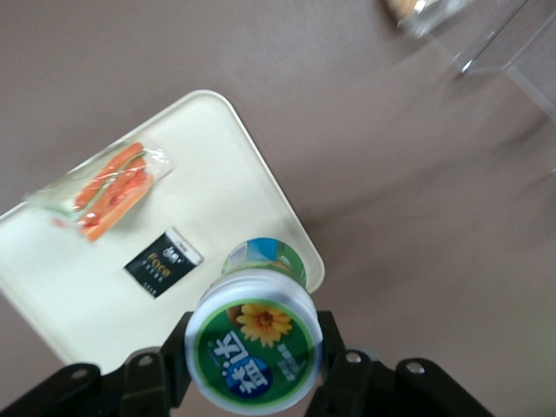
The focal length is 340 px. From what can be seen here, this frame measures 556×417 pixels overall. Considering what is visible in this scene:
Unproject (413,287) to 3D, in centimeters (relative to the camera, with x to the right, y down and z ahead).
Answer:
(16.3, 9.8, 41.3)

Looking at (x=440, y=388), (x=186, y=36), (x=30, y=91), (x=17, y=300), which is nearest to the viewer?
(x=440, y=388)

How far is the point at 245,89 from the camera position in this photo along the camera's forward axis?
1.173 ft

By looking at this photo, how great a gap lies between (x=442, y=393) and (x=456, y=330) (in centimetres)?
39.9

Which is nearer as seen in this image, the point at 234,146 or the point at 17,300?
the point at 234,146

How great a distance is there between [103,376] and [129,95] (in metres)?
0.334

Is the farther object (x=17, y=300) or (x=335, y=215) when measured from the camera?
(x=17, y=300)

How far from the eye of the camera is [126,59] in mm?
355

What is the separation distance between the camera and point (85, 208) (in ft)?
0.994

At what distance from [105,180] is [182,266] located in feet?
0.421

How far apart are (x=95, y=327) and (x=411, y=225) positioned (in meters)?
0.431

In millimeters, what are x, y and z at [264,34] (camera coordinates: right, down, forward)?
(-18, -180, 342)

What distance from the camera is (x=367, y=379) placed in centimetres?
9.5

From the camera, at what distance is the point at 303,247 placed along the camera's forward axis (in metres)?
0.402

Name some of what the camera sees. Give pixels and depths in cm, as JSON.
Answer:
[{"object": "wrapped sandwich", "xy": [109, 188], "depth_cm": 32.8}, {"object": "small black packet", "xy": [162, 261], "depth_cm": 38.9}, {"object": "tray", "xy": [261, 186], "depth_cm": 38.5}, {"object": "green gum", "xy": [254, 347], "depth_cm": 12.7}]

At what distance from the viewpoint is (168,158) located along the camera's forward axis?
0.381 meters

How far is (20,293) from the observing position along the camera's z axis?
43.9 centimetres

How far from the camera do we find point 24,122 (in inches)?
14.89
